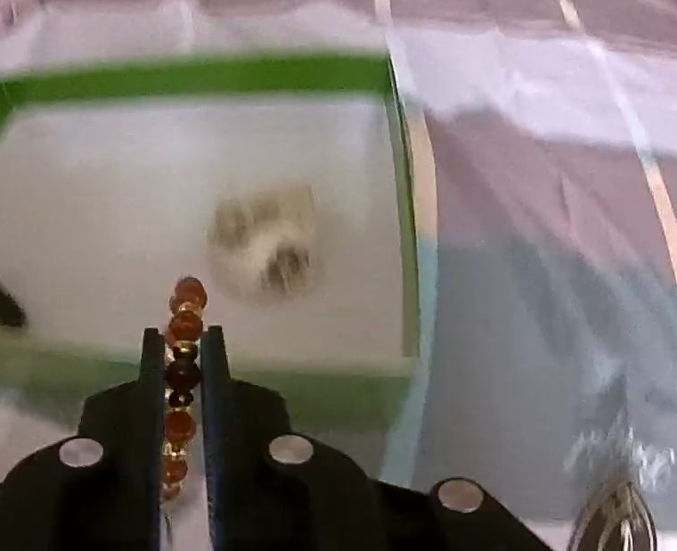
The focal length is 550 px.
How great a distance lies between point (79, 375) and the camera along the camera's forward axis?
0.745 ft

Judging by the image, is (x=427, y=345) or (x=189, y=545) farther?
(x=427, y=345)

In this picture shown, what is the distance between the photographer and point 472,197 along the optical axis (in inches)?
13.39

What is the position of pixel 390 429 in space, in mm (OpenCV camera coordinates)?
(28, 74, 260)

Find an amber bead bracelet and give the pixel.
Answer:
[183, 331]

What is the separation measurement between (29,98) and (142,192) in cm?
11.2

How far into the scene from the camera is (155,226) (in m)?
0.326

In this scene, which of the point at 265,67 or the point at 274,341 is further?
the point at 265,67

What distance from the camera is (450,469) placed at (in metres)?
0.250

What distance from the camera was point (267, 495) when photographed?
0.075m

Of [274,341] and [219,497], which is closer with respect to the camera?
[219,497]

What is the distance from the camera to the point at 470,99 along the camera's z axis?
0.394m

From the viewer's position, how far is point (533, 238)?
313 mm

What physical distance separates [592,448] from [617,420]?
1.8cm

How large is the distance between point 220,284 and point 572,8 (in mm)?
458

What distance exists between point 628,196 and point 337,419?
0.832 ft

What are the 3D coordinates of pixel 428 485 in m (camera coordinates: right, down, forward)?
(0.047, 0.099, 0.246)

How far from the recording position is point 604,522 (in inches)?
8.64
